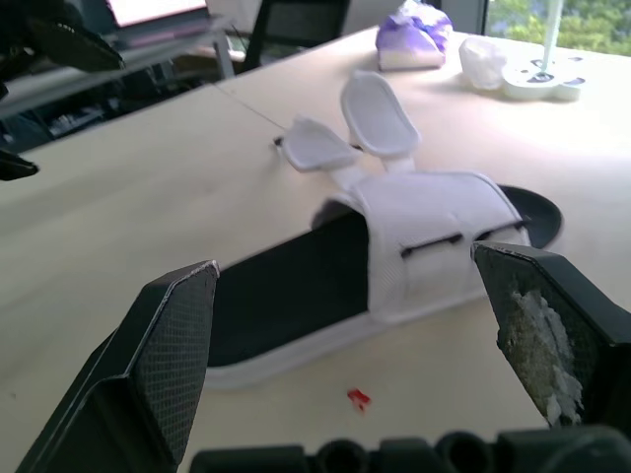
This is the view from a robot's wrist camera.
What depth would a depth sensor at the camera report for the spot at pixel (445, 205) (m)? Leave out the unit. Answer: 0.221
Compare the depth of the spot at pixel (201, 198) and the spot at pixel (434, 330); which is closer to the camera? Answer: spot at pixel (434, 330)
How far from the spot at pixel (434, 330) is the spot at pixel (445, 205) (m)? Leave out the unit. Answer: 0.071
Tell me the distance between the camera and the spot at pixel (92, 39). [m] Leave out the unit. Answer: 0.222
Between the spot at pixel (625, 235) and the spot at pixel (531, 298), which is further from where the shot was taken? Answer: spot at pixel (625, 235)
